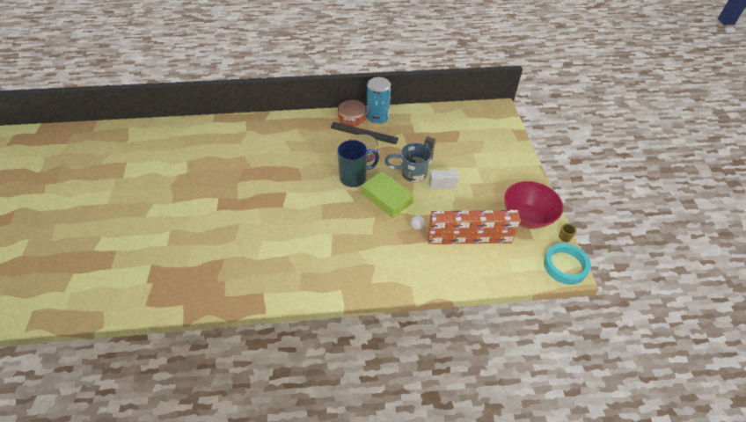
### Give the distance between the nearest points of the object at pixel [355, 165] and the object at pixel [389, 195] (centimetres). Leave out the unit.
2.1

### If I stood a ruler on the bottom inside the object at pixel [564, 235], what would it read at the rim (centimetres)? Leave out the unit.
2.6

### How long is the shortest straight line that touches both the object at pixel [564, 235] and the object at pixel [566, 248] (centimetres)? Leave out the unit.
2.1

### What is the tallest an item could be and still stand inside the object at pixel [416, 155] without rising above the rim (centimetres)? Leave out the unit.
7.1

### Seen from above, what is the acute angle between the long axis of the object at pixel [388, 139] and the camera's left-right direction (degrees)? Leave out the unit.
19

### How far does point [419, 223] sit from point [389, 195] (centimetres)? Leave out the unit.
10.9

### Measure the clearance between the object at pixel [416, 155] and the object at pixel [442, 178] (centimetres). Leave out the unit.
1.1

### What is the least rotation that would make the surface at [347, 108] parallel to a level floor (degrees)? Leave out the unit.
0

